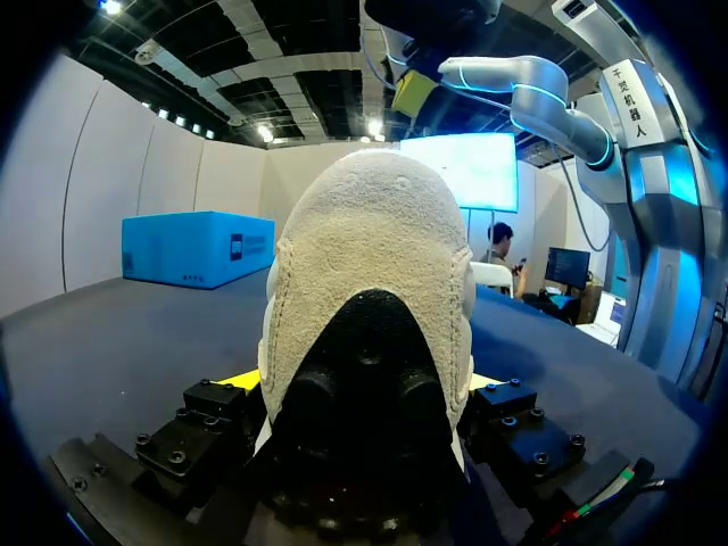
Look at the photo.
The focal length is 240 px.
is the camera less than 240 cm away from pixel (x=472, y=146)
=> Yes
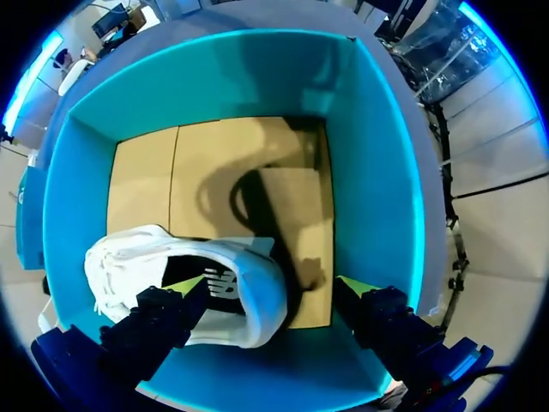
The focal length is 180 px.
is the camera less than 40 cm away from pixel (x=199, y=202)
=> Yes
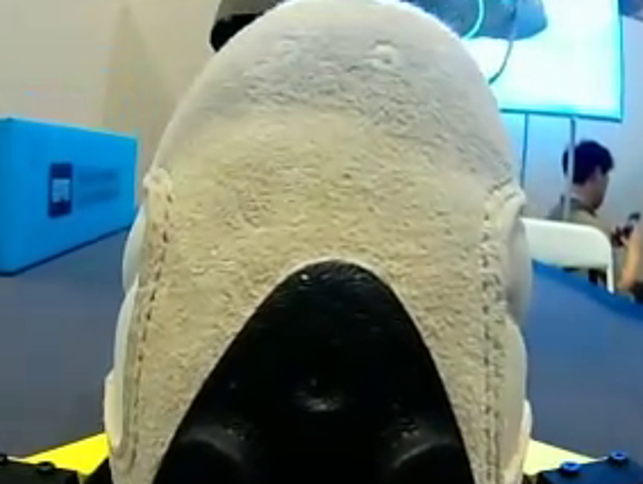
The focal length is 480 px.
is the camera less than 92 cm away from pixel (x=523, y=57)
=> No
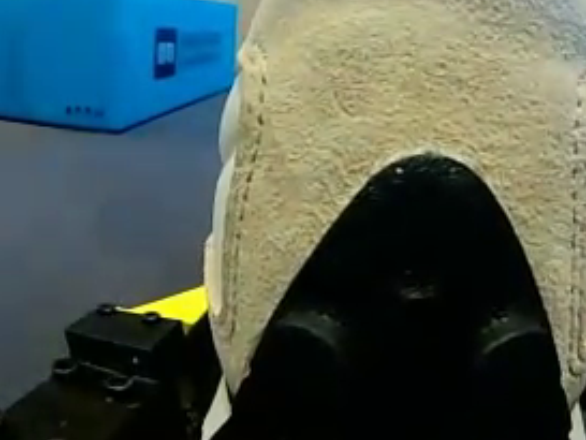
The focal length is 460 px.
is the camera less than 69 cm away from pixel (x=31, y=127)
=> Yes
